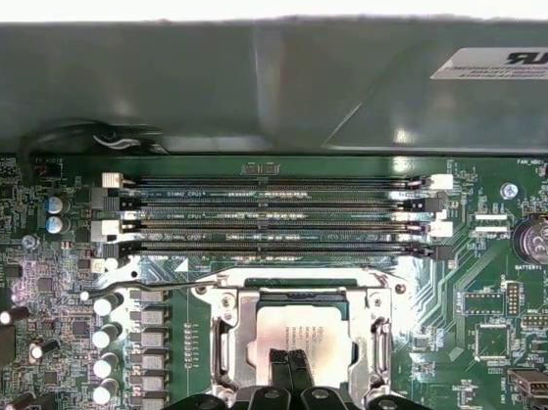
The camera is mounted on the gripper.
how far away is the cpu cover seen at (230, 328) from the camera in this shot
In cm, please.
Approximately 17.9 cm.
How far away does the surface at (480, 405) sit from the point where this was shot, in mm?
The depth is 185 mm.
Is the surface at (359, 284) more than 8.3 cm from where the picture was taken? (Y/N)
Y
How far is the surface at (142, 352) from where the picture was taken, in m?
That's 0.179 m.
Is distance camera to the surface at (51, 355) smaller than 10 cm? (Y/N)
N
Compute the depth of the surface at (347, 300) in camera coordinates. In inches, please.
7.0 in, roughly.
